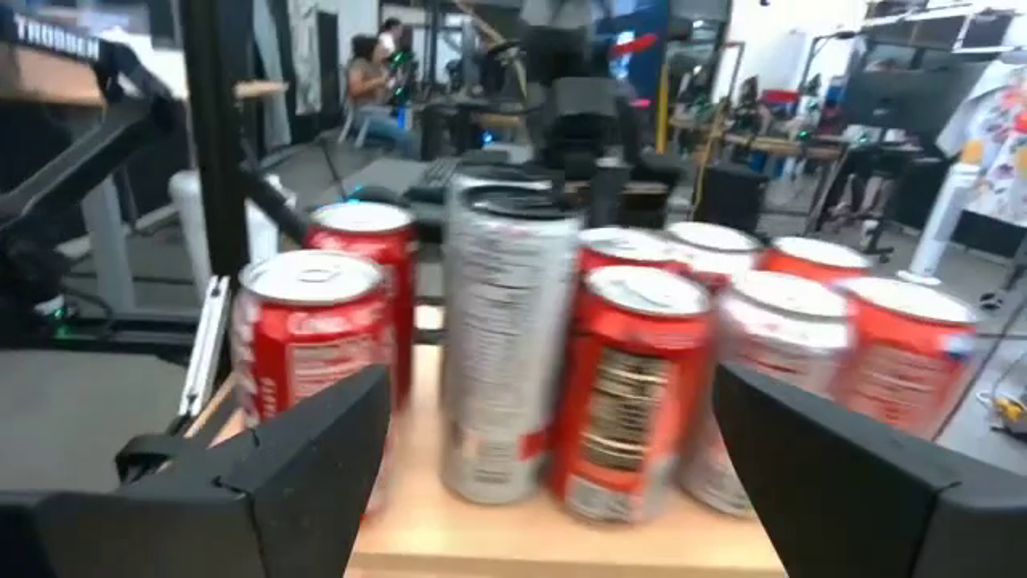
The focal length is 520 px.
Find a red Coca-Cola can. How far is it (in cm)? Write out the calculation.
Pixel: (312, 323)
Endpoints: (231, 344), (390, 321)
Size in the image = √((390 − 231)² + (344 − 321)²) = 161 px
Actual size ≈ 6.2 cm
Depth = focal length × actual size ÷ size in the image = 520 × 6.2 ÷ 161 = 20.0 cm
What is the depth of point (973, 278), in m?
3.905
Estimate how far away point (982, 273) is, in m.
4.000
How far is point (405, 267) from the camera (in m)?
0.296
